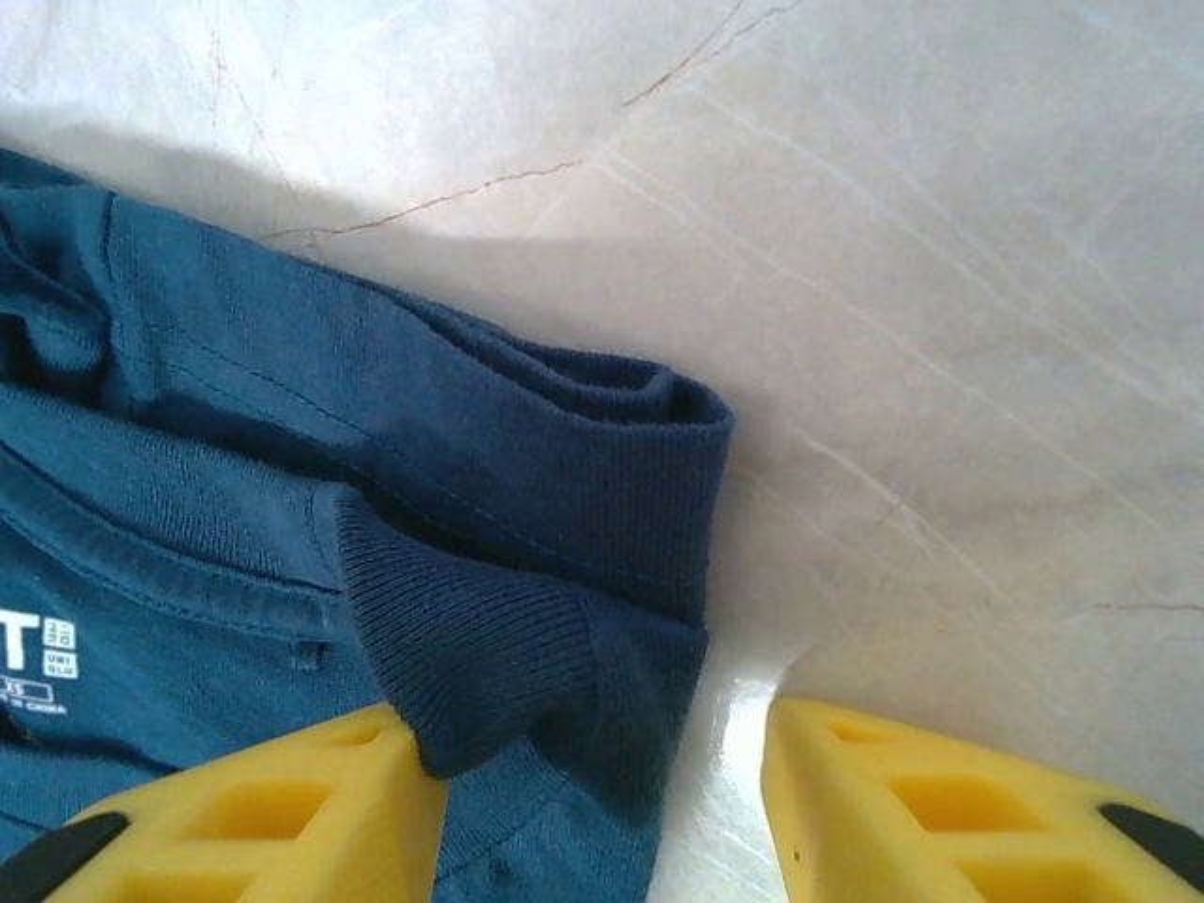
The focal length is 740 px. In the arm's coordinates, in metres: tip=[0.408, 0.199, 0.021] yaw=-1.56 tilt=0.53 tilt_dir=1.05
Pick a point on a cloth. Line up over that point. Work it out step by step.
Cloth: at (303, 497)
Going straight down, the gripper lands at: (605, 732)
Error right in the image ≈ -0.046 m
Error up in the image ≈ 0.027 m
Image right, in the arm's axes = (cos(yaw), sin(yaw)) = (cos(-1.56), sin(-1.56)) = (0.011, -1.000)
Image up, in the arm's axes = (-sin(yaw), cos(yaw)) = (1.000, 0.011)
Move = error right × image right + error up × image up = -0.046 × (0.011, -1.000) + 0.027 × (1.000, 0.011) = (0.026, 0.046) m
Target = tip + move = (0.408, 0.199) + (0.026, 0.046) = (0.434, 0.245) m
Length of the move = √(0.026² + 0.046²) = 0.053 m
Lined up already (within 0.02 m)? 0.053 ≥ 0.02, so no
